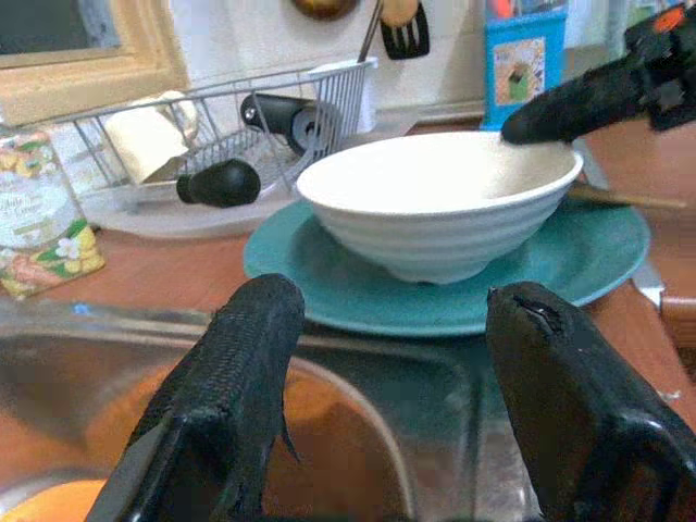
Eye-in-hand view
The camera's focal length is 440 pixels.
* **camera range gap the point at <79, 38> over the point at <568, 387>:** 54.7 cm
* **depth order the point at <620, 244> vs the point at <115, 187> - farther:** the point at <115, 187>
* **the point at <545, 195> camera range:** 19.8 cm
